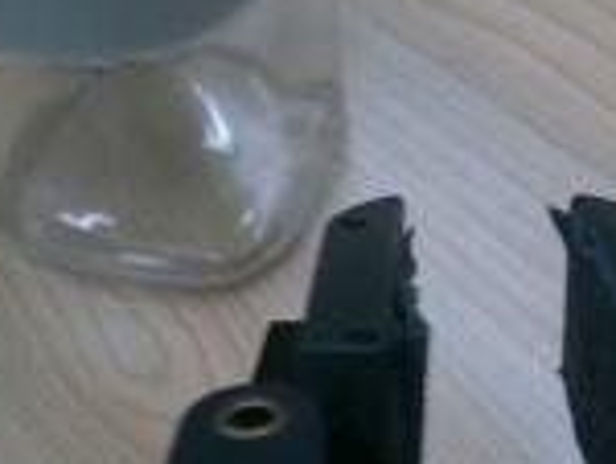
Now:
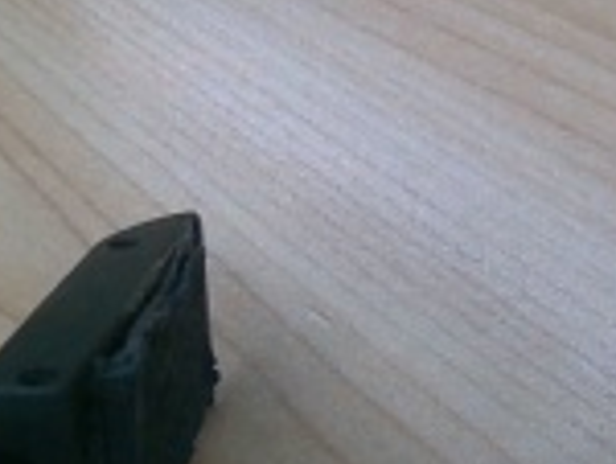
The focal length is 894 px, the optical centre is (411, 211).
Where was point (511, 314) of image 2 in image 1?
out of view
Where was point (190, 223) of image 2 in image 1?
on the gripper
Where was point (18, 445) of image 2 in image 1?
on the gripper
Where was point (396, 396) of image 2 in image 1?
out of view
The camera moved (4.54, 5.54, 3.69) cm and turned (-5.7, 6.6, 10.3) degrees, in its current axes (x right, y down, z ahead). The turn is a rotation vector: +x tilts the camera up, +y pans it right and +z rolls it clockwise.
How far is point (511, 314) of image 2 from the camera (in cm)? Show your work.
Same point in image 1: out of view, so can't triangulate
Depth by eye ≈ 11.5 cm
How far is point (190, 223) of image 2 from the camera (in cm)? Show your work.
Same point in image 1: it moves with the camera, so can't triangulate
Depth by eye ≈ 9.1 cm
